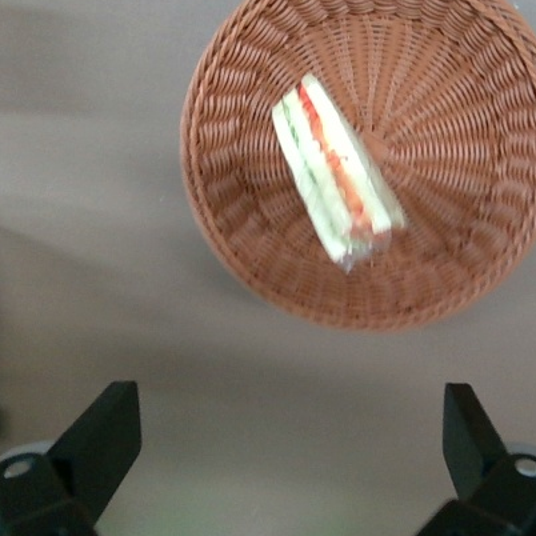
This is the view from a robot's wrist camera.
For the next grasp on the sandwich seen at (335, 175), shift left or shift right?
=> right
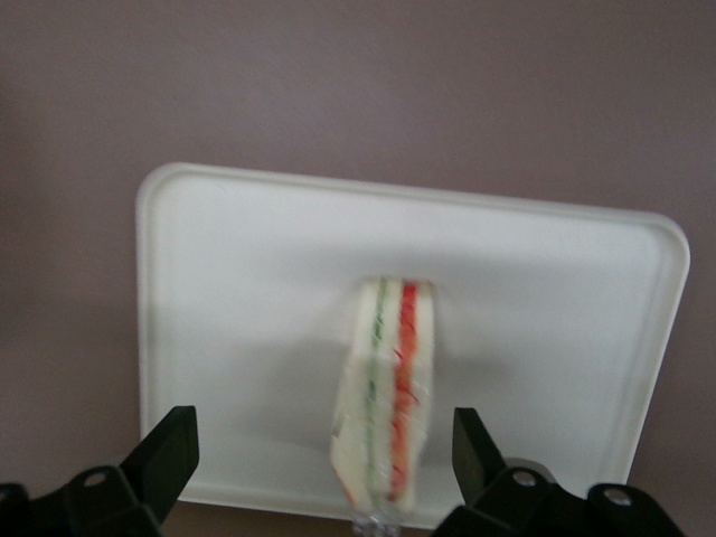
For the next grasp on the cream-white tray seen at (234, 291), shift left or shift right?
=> left
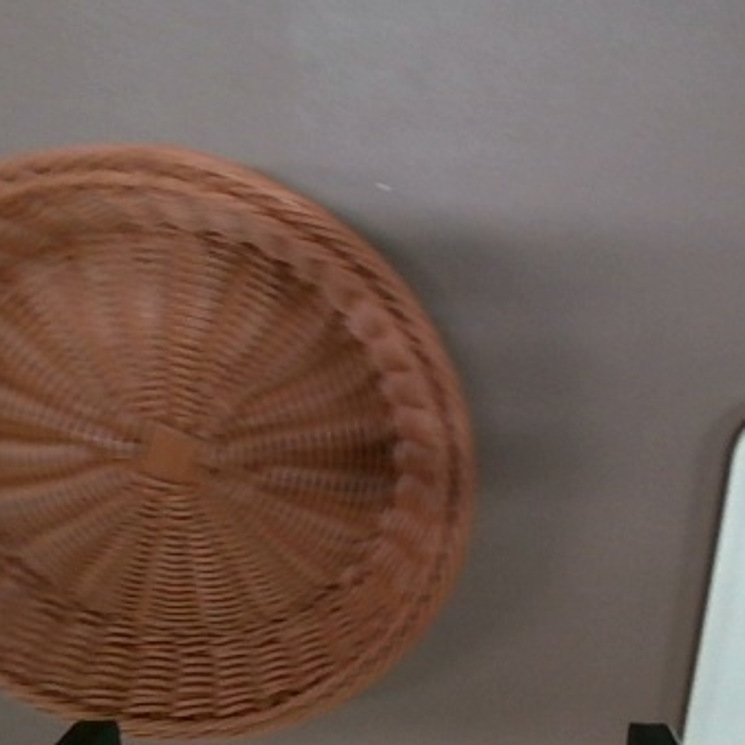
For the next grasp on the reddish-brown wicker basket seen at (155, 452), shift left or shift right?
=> left
